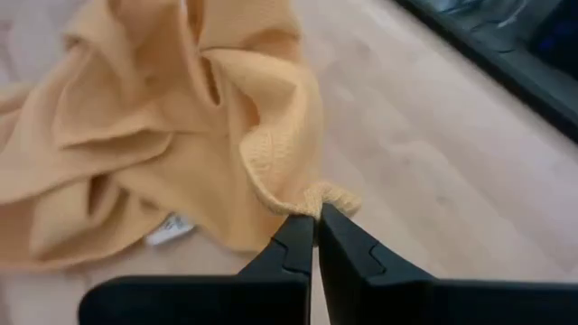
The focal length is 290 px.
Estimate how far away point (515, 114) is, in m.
0.355
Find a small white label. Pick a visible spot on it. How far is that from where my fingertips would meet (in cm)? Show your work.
Where the fingertips would meet: at (318, 214), depth ≈ 10.9 cm
Small white label: at (167, 229), depth ≈ 23.3 cm
Forward = object depth - fingertip depth = 23.3 - 10.9 = 12.4 cm
Right of the fingertips ≈ -10.8 cm
Down from the fingertips ≈ 3.3 cm
Total distance = sqrt(forward^2 + right^2 + down^2) = sqrt(12.4^2 + (-10.8)^2 + 3.3^2) = 16.8 cm
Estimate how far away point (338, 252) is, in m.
0.075
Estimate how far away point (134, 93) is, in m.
0.251
